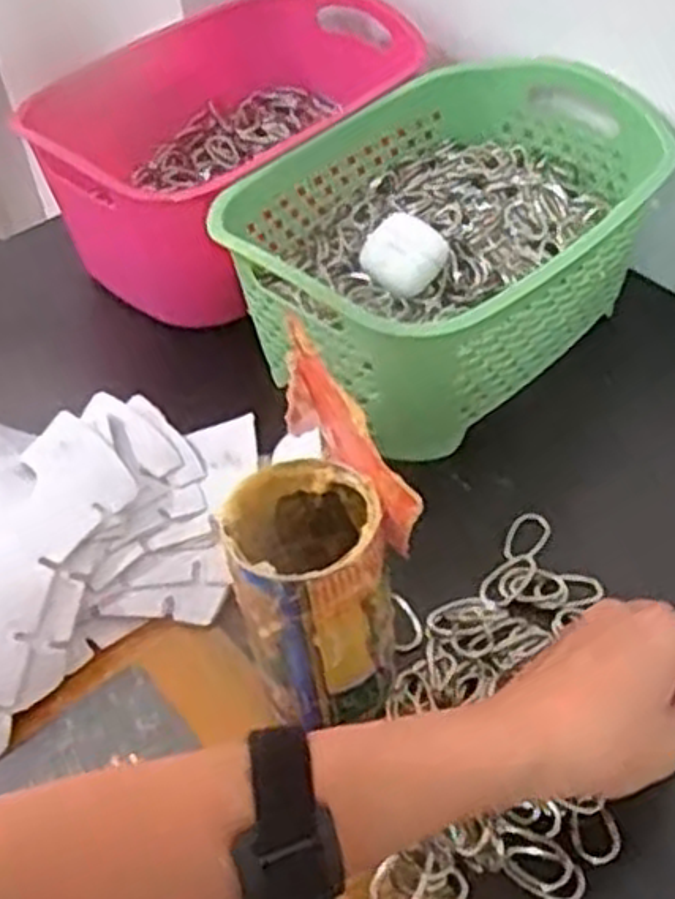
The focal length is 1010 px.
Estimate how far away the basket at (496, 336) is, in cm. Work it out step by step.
Opposite edges: (268, 366), (674, 129)
Actual size: about 29.2 cm
Apparent size = sqrt((674 - 268)^2 + (366 - 129)^2) = 470 px
Distance = focal length * actual size / apparent size = 1010 * 29.2 / 470 = 62.7 cm
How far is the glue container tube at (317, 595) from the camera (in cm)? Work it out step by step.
Opposite edges: (290, 461), (333, 727)
Actual size: about 12.1 cm
Apparent size = sqrt((333 - 290)^2 + (727 - 461)^2) = 269 px
Distance = focal length * actual size / apparent size = 1010 * 12.1 / 269 = 45.4 cm
